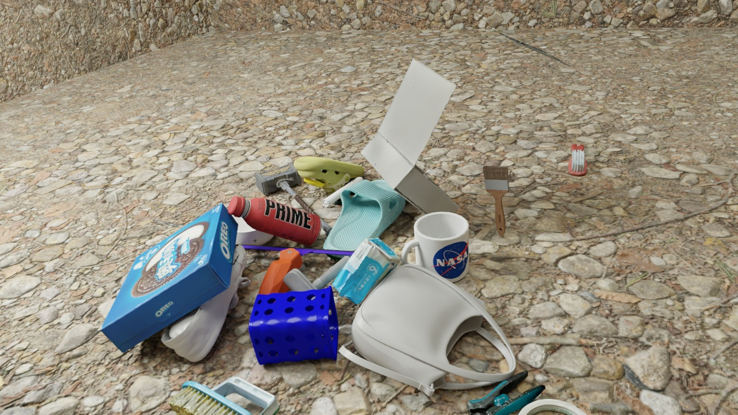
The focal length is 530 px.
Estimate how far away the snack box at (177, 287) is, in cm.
87.6
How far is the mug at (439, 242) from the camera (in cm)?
90.7
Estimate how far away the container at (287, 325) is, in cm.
77.5
